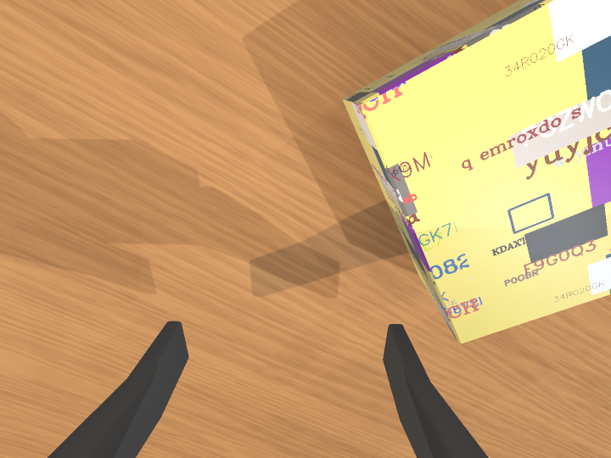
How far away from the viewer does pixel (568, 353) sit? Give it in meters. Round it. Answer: 0.18 m
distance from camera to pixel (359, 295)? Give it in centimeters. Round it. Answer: 17 cm
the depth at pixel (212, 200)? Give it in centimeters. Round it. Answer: 14 cm
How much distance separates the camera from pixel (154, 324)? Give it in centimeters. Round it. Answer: 18 cm
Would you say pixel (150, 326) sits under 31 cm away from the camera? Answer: yes
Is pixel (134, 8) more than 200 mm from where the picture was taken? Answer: no
